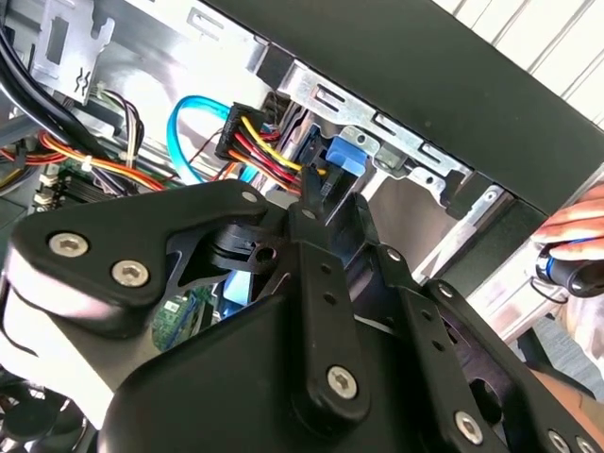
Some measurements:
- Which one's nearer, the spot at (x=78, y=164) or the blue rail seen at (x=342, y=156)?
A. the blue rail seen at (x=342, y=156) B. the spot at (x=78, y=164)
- A
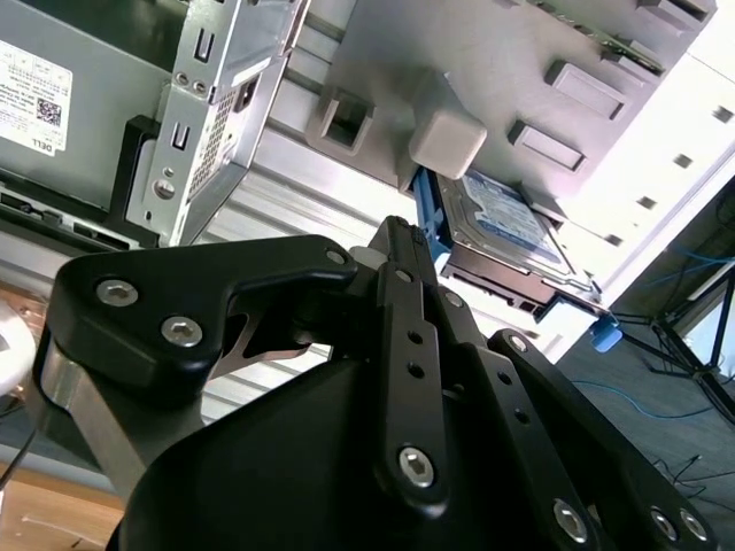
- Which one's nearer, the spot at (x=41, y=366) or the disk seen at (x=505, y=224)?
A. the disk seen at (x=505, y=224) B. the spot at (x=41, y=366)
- B
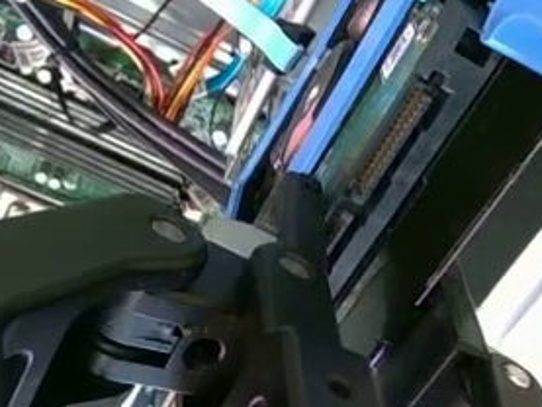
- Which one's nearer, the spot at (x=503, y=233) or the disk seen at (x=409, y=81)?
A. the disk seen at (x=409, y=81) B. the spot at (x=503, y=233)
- A
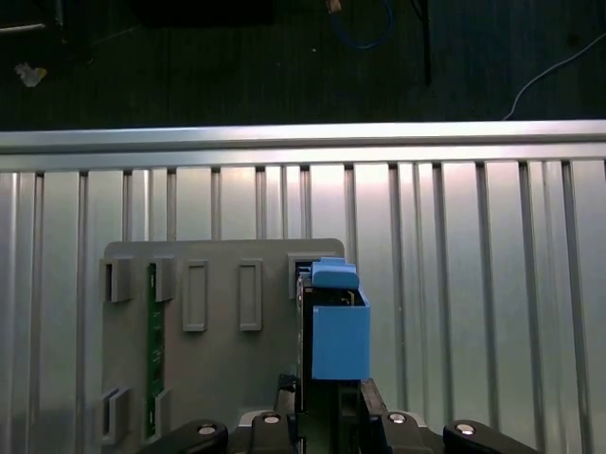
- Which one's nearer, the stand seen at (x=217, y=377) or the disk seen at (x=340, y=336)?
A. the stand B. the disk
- B
